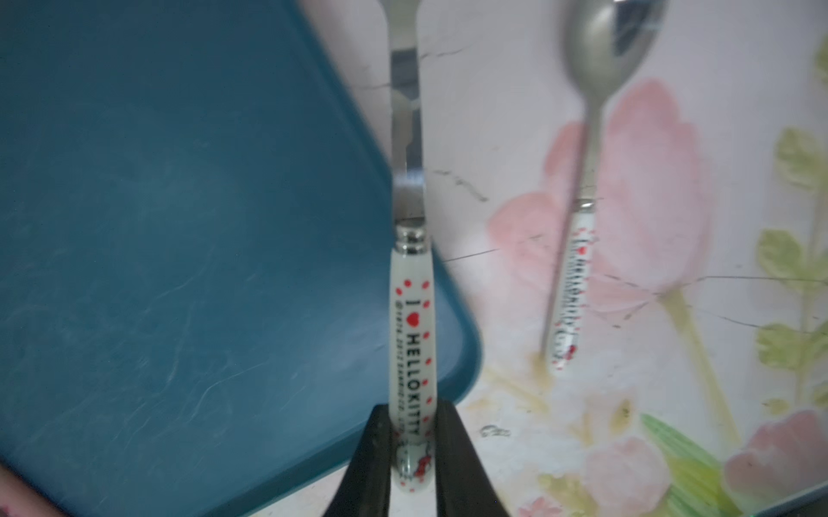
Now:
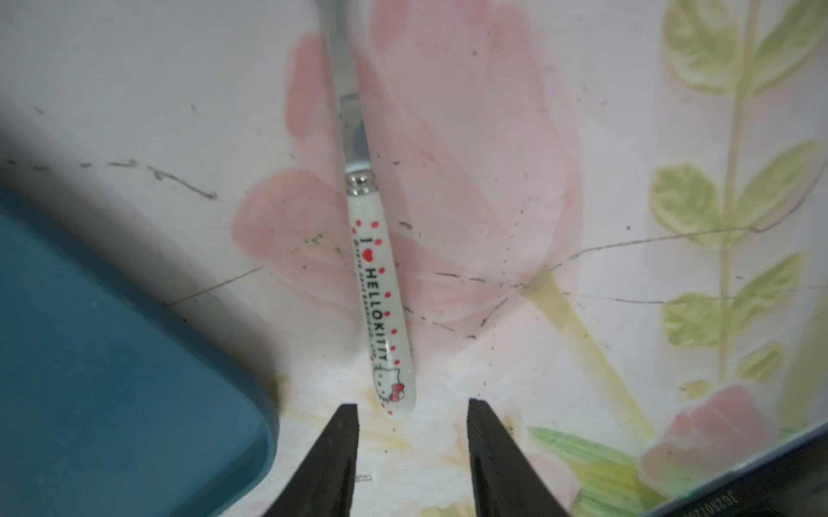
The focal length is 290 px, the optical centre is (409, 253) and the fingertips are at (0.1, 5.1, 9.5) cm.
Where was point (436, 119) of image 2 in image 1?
[631, 177]
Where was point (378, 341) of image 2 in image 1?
[568, 311]
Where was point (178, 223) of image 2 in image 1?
[458, 212]
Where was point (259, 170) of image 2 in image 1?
[518, 189]
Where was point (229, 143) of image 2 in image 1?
[507, 171]
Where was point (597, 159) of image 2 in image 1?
[724, 217]
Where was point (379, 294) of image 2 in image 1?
[581, 277]
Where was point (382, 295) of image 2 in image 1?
[583, 278]
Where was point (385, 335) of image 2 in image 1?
[576, 307]
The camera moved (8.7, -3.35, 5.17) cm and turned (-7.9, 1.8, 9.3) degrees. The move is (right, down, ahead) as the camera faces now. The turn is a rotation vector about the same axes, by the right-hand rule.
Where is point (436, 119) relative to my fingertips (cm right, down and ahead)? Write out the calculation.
In image 1: (631, 177)
Lens distortion: small
Corrected for the turn = (631, 177) rotated by (7.9, -1.8, -9.3) degrees = (610, 99)
Disparity in x = 610 - 436 = 174 px
Pixels from centre = 610 - 409 = 201 px
Depth = (focal length * move right - pixels from centre * move ahead) / disparity = (290 * 8.7 - 201 * 5.17) / 174 = (2523 - 1039.17) / 174 = 1483.83 / 174 = 8.5 cm
Right of the camera: about 0.8 cm
Down from the camera: about -3.7 cm
From the fingertips = (right, down, depth) - fingertips = (0.8, -3.7, 8.5) - (0.1, 5.1, 9.5) = (0.7, -8.8, -1.0) cm
Between the fingers? no
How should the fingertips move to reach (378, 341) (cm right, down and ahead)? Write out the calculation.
In image 1: (568, 311)
Lens distortion: small
Corrected for the turn = (568, 311) rotated by (7.9, -1.8, -9.3) degrees = (558, 245)
Disparity in x = 558 - 378 = 180 px
Pixels from centre = 558 - 409 = 149 px
Depth = (focal length * move right - pixels from centre * move ahead) / disparity = (290 * 8.7 - 149 * 5.17) / 180 = (2523 - 770.33) / 180 = 1752.67 / 180 = 9.7 cm
Right of the camera: about -1.1 cm
Down from the camera: about 2.8 cm
From the fingertips = (right, down, depth) - fingertips = (-1.1, 2.8, 9.7) - (0.1, 5.1, 9.5) = (-1.2, -2.3, 0.2) cm
Between the fingers? no
